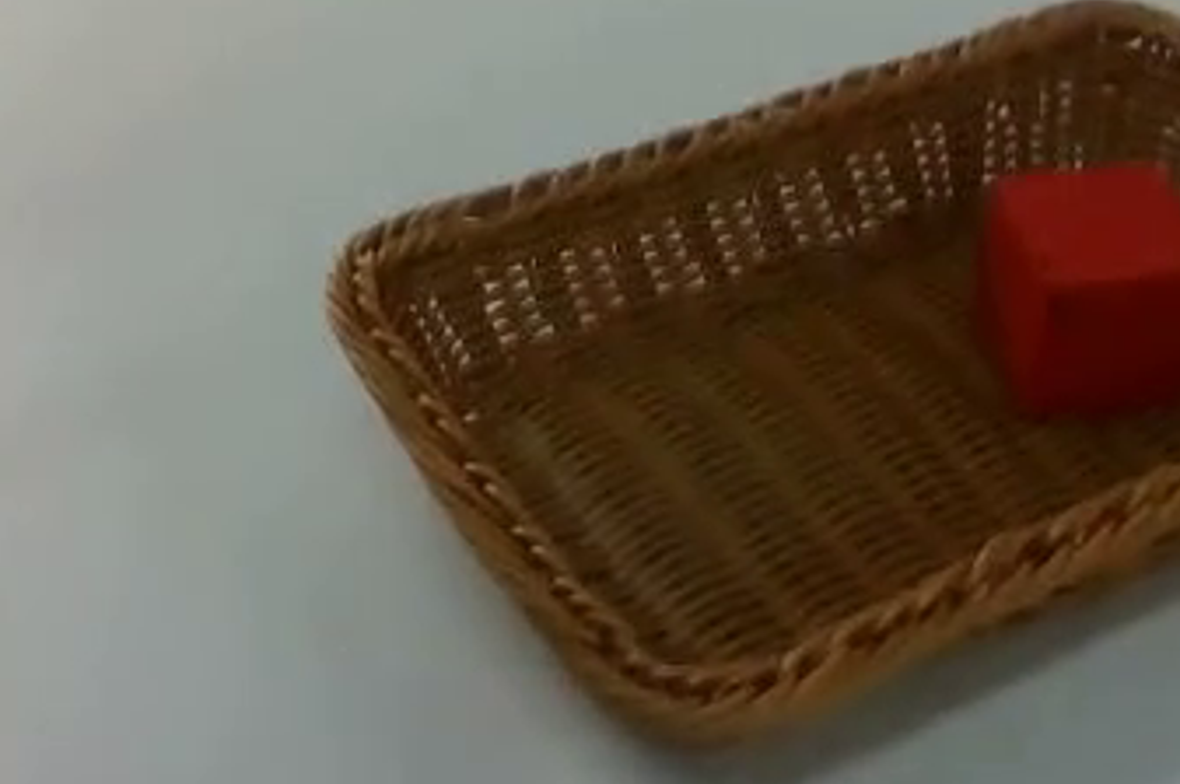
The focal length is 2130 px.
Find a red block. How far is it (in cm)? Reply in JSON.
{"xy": [1104, 271], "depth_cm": 57.1}
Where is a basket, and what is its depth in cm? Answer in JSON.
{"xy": [684, 376], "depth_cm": 62.1}
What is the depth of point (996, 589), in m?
0.504
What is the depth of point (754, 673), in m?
0.484
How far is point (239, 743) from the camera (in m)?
0.544
